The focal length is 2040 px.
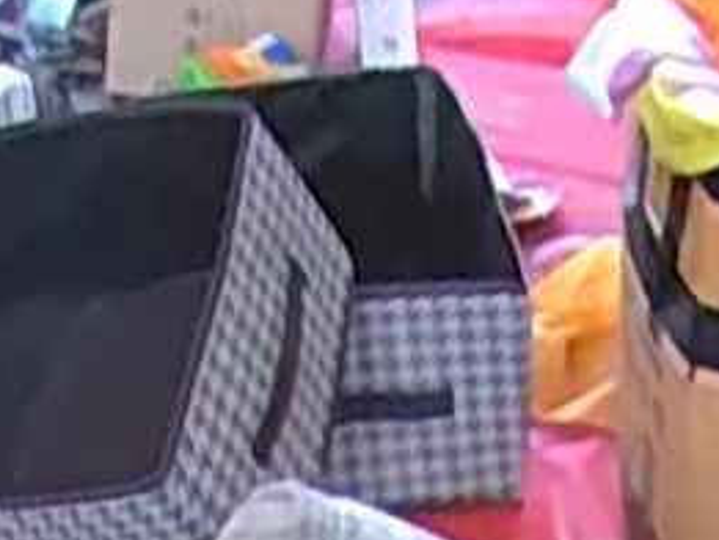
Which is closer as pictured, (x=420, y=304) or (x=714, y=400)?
(x=714, y=400)

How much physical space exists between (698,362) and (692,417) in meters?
0.034

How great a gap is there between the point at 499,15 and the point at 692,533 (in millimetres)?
1565

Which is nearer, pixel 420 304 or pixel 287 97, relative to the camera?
pixel 420 304

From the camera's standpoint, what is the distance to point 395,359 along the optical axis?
5.124 ft

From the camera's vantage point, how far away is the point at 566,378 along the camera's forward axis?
1787mm

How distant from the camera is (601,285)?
1.744 metres

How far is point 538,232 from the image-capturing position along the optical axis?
1.996 metres

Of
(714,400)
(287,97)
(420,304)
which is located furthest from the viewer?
(287,97)

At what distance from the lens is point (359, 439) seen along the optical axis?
158.4 cm

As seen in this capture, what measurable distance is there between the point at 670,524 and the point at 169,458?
13.14 inches

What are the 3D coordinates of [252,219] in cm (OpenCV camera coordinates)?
(-6.8, -3.2, 128.7)

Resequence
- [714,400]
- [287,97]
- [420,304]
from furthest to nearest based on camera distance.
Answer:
[287,97], [420,304], [714,400]

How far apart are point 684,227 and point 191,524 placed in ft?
1.159

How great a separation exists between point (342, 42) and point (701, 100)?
114.8 centimetres

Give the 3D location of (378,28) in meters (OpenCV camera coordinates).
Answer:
(0.022, -0.274, 2.325)

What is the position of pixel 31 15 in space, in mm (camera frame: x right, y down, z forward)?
(-407, -316, 2533)

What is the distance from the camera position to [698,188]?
46.50 inches

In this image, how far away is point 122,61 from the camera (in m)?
2.387

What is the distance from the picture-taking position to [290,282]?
1.335 m

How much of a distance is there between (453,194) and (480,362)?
16.34 inches

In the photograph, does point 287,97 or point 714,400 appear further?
point 287,97

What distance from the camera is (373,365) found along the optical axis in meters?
1.564
